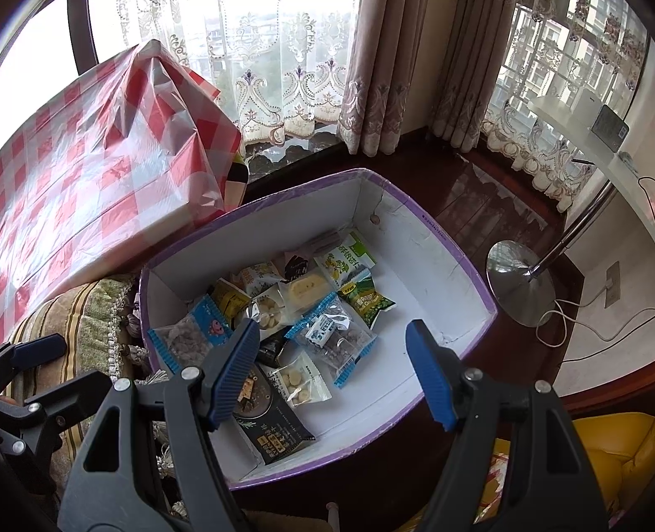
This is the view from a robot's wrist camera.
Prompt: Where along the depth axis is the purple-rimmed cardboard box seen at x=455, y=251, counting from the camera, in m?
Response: Approx. 0.255 m.

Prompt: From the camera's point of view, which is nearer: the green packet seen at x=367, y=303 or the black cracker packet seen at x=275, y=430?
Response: The black cracker packet.

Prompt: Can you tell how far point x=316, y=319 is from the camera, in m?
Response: Approx. 0.298 m.

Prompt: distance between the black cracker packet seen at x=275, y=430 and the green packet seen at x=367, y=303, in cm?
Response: Approx. 18.7 cm.

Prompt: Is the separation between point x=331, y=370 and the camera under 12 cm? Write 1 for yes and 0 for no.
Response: 0

